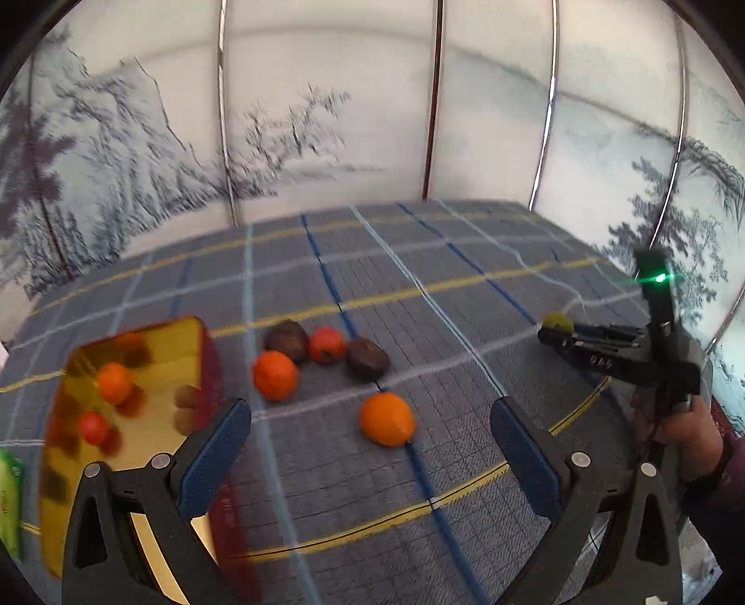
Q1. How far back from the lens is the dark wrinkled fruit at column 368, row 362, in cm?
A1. 22.7 cm or so.

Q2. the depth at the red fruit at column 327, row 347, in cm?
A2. 24.0 cm, roughly.

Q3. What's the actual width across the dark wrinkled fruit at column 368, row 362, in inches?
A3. I'd say 1.4 in.

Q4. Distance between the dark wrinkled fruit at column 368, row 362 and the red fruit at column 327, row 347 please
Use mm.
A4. Close to 39 mm.

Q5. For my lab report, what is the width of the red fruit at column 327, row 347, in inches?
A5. It measures about 1.2 in.

